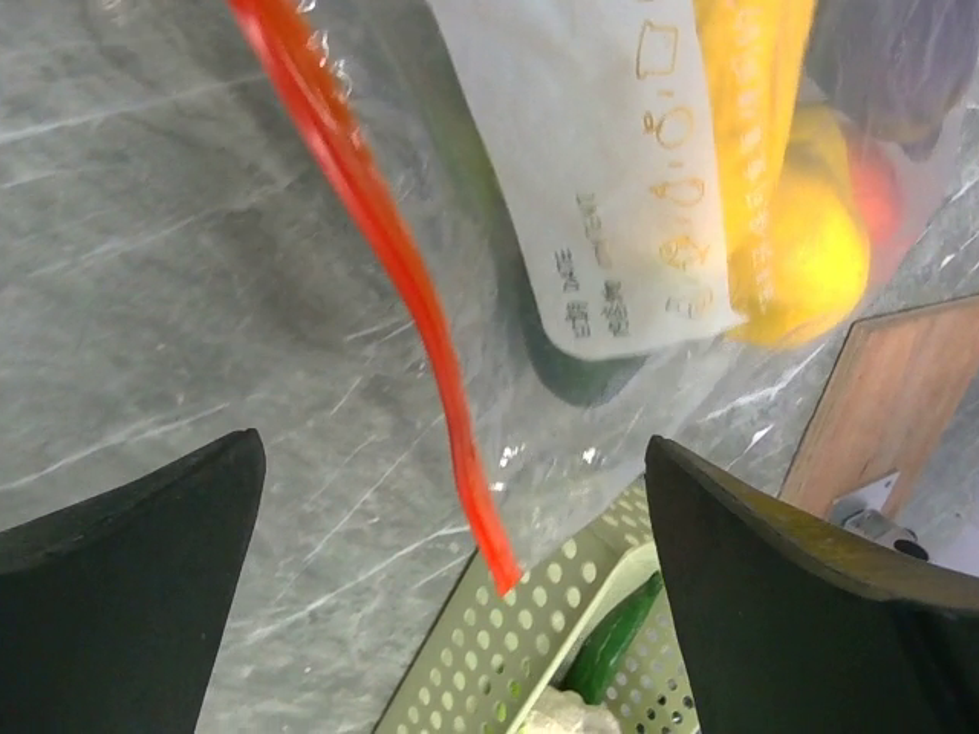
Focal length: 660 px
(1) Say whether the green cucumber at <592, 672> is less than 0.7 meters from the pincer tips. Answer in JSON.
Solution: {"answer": true}
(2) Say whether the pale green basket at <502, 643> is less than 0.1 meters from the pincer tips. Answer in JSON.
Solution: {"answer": false}
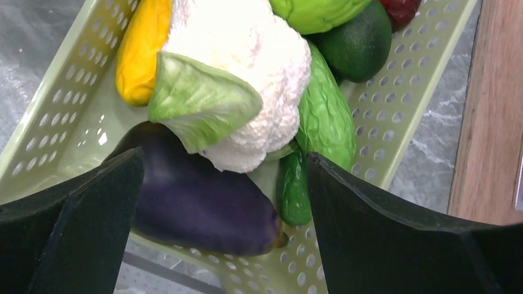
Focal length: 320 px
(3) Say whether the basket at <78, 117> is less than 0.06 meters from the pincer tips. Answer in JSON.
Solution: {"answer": false}
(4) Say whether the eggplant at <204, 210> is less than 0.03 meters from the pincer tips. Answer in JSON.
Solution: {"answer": false}
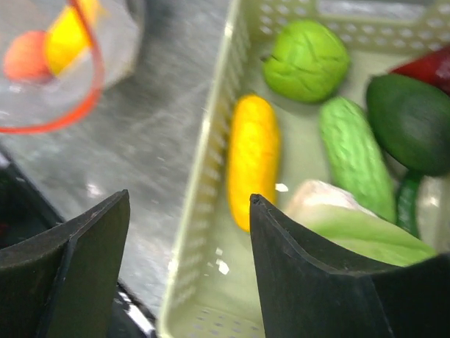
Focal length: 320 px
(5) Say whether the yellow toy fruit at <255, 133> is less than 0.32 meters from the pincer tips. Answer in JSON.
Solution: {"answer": true}
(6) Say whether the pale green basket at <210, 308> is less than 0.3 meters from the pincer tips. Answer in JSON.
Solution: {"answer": true}
